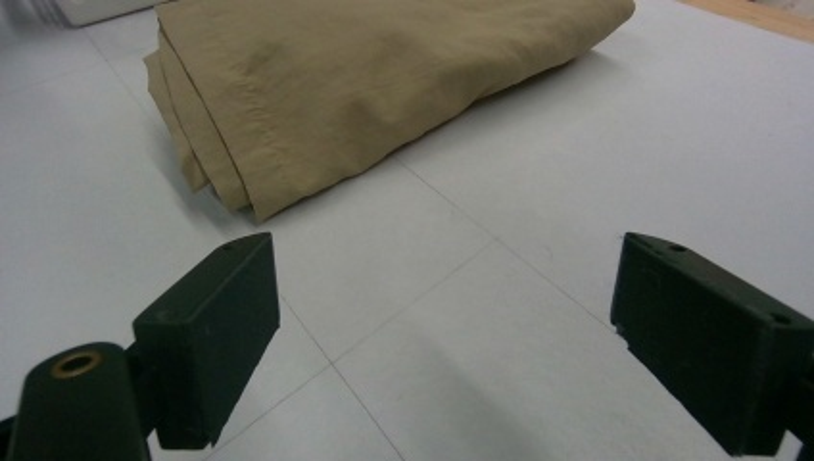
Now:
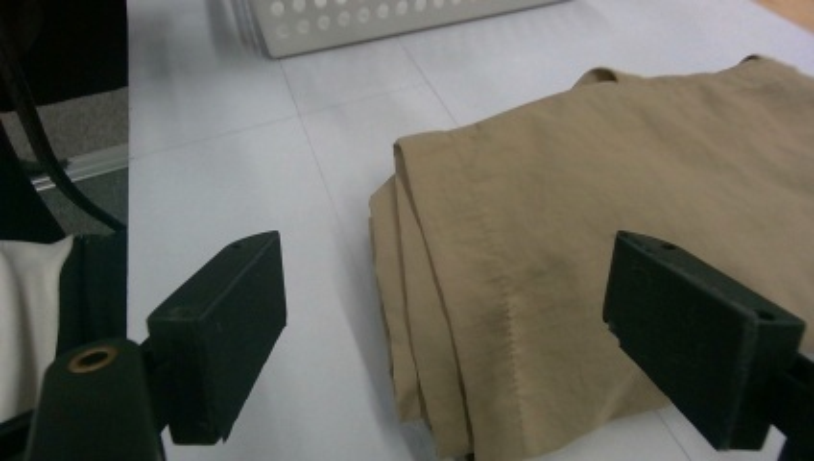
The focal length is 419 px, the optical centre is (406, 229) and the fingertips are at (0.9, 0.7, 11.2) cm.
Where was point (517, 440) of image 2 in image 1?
[282, 180]
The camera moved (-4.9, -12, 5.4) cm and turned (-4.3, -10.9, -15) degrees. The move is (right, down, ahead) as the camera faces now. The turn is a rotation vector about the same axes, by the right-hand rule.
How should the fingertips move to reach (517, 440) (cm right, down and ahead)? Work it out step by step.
Same point in image 1: (282, 180)
Lens distortion: small
Without the rotation = (282, 180) rotated by (4.3, 10.9, 15) degrees = (383, 131)
Disparity in y = 131 - 440 = -309 px
Pixels from centre = 131 - 229 = -98 px
Depth = (focal length · move down - pixels from centre · move ahead) / disparity = (419 · (-12) - (-98) · 5.4) / (-309) = (-5028 - (-529.2)) / (-309) = -4498.8 / (-309) = 14.6 cm
Right of the camera = (x - centre x) · depth / focal length = (517 - 406) · 14.6 / 419 = 3.9 cm
Down from the camera = (y - centre y) · depth / focal length = (440 - 229) · 14.6 / 419 = 7.4 cm
From the fingertips = (right, down, depth) - fingertips = (3.9, 7.4, 14.6) - (0.9, 0.7, 11.2) = (3.0, 6.7, 3.4) cm
Would closing now pinch that exact spot? no
